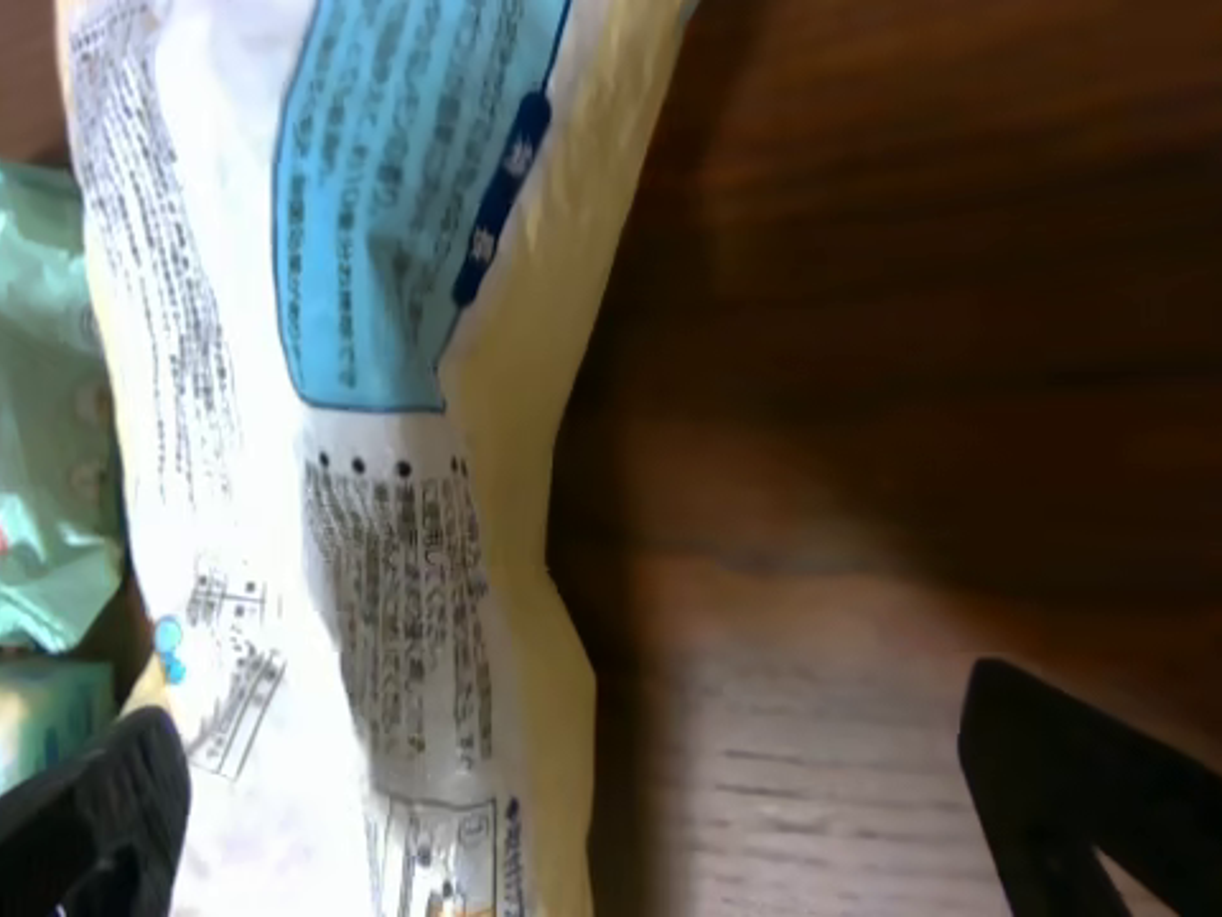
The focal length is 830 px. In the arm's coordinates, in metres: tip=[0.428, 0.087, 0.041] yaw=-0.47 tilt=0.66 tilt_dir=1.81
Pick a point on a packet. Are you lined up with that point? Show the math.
Packet: pixel (6, 480)
Where the gripper would land, going straight down: (680, 675)
Gap right in the picture ≈ -0.133 m
Gap up in the picture ≈ 0.032 m
Picture right, in the arm's axes = (cos(yaw), sin(yaw)) = (cos(-0.47), sin(-0.47)) = (0.892, -0.453)
Picture up, in the arm's axes = (-sin(yaw), cos(yaw)) = (0.453, 0.892)
Move = gap right × picture right + gap up × picture up = -0.133 × (0.892, -0.453) + 0.032 × (0.453, 0.892) = (-0.104, 0.089) m
Target = tip + move = (0.428, 0.087) + (-0.104, 0.089) = (0.324, 0.176) m
Distance to move = √((-0.104)² + 0.089²) = 0.137 m
Lined up (within 0.02 m)? 0.137 ≥ 0.02, so no
